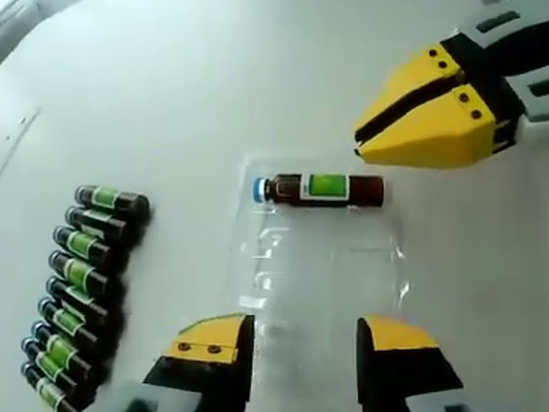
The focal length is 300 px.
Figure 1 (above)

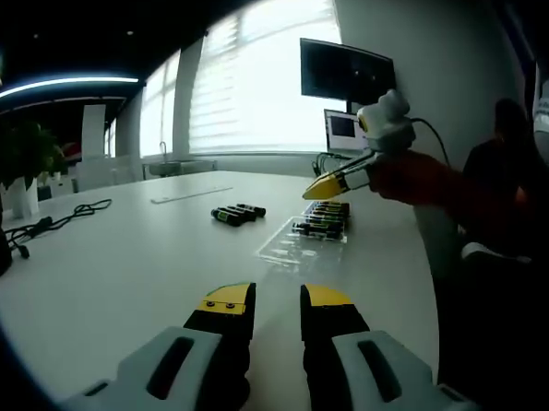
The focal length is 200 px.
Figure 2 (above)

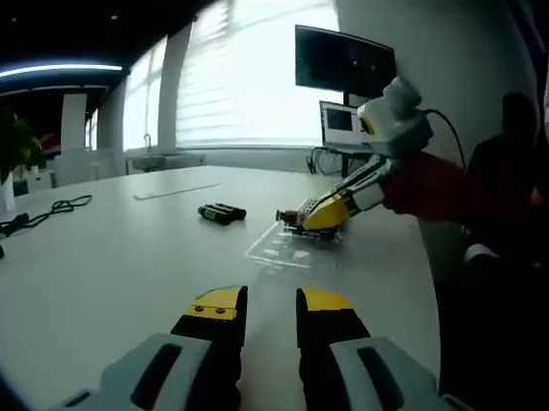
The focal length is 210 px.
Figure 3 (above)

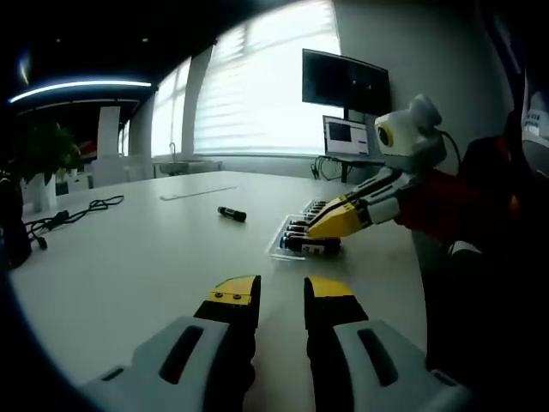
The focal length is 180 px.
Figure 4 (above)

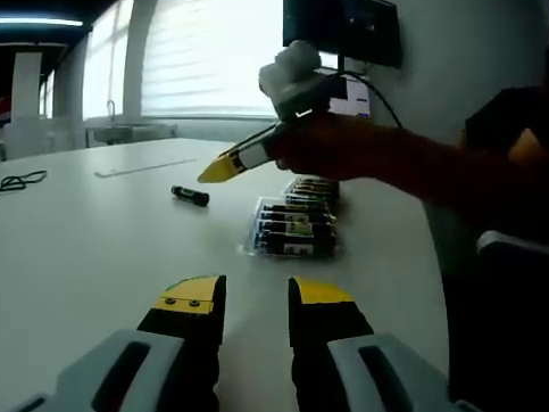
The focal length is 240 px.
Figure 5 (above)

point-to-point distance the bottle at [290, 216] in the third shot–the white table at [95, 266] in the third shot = 0.274 meters.
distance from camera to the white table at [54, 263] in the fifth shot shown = 0.166 meters.
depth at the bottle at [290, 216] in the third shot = 0.280 meters.
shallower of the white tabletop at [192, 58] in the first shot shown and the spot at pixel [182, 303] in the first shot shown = The spot at pixel [182, 303] in the first shot shown.
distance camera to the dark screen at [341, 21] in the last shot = 0.935 meters.
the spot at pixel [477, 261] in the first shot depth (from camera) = 0.135 meters.
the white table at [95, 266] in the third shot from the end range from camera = 0.183 meters.
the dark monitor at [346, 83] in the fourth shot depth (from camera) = 1.016 meters.
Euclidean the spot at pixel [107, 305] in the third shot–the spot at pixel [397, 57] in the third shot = 1.628 meters.
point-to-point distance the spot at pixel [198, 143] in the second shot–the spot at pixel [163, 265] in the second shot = 2.330 meters.
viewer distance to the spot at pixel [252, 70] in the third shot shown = 1.572 meters.
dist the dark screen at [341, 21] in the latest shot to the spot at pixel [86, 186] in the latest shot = 1.305 meters.
